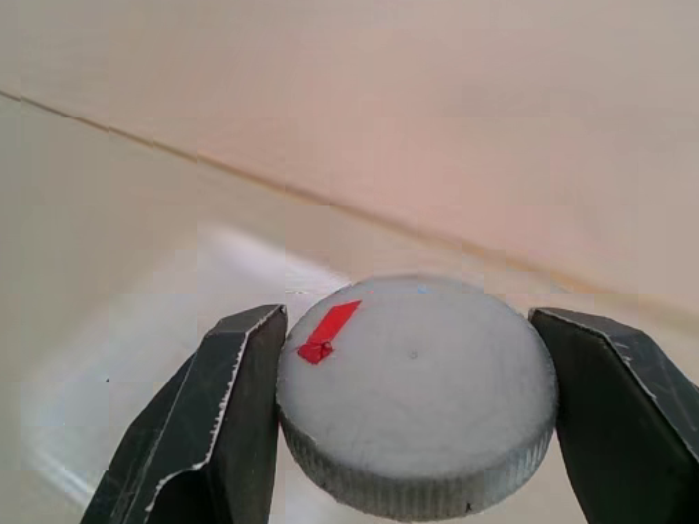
(1) Report the depth value at the lid at (415, 393). [centimeters]
Solution: 8.3 cm
(2) Quick one: depth of point (281, 327) (centimeters)?
Solution: 9.9 cm
(3) What's the depth to point (437, 486) (centimeters)?
Solution: 7.2 cm
(4) So how far away from us is point (685, 410) in this picture (centimeters)?
Solution: 6.3 cm
